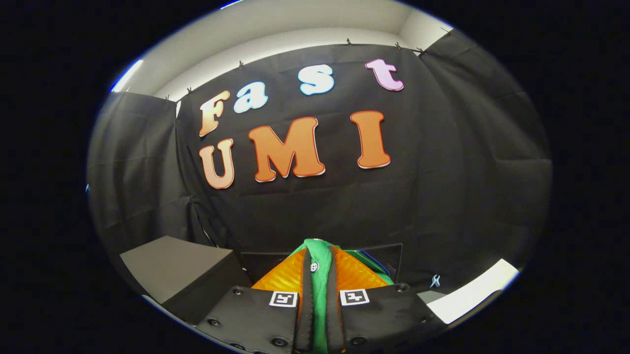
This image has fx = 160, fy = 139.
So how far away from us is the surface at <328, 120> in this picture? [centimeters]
~73.4 centimeters

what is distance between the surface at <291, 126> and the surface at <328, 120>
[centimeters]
~19.3 centimeters

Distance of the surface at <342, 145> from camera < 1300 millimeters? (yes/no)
yes

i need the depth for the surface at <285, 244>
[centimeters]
~89.4 centimeters

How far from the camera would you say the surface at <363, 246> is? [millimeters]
~795 millimeters

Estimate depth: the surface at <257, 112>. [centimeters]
~79.5 centimeters

